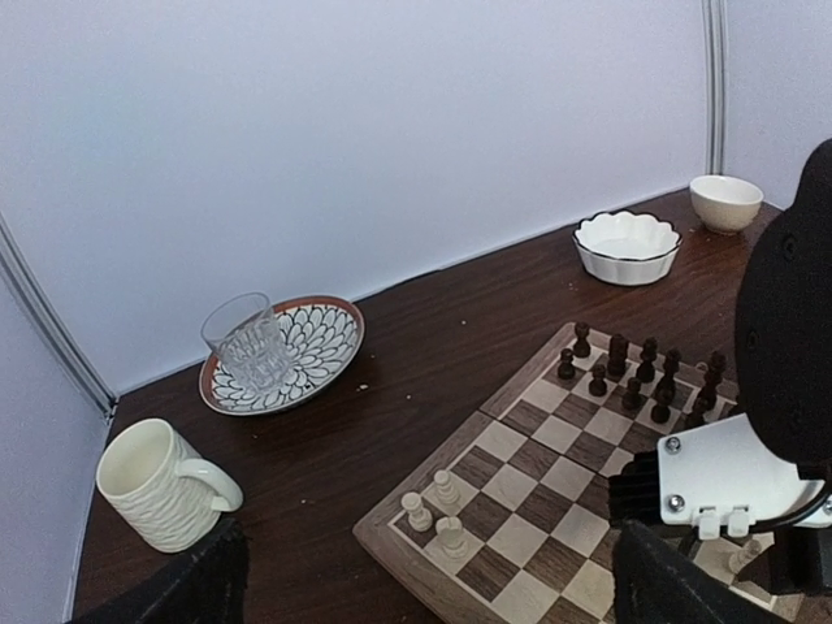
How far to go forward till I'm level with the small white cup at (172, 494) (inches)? Close to 5.8 in.
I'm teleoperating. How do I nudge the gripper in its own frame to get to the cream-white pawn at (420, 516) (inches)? It's 0.3 in left, 5.8 in down and 5.4 in forward in the gripper's frame.
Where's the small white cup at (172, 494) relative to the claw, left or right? My answer: left.
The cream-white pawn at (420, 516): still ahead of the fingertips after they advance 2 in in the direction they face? Yes.
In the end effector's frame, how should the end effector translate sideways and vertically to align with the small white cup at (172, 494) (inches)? Aligning the claw with the small white cup at (172, 494) in the gripper's frame takes 8.3 in left and 6.4 in down.
